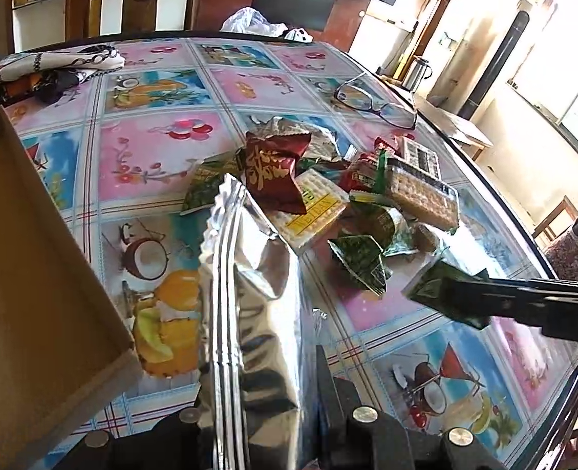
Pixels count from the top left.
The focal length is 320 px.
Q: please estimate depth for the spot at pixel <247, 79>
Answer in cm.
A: about 41.6 centimetres
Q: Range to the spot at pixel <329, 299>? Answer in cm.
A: about 21.1 centimetres
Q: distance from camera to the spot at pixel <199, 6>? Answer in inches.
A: about 48.5 inches
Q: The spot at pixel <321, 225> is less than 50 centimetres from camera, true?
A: yep
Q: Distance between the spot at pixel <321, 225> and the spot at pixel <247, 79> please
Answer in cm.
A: about 30.0 centimetres
